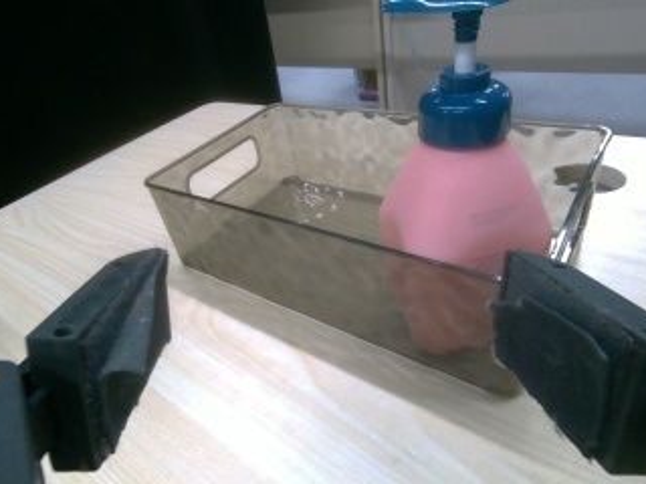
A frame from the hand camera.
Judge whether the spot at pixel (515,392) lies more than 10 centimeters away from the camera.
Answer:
yes
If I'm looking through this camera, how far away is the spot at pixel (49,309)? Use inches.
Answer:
The camera is 12.9 inches from the spot at pixel (49,309).
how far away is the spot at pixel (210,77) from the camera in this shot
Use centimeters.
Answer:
138.6 centimeters.
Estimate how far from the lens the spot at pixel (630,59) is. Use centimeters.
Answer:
Close to 131.6 centimeters.
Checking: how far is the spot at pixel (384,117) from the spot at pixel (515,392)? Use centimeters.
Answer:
approx 21.7 centimeters
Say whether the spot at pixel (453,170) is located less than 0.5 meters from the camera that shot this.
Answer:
yes
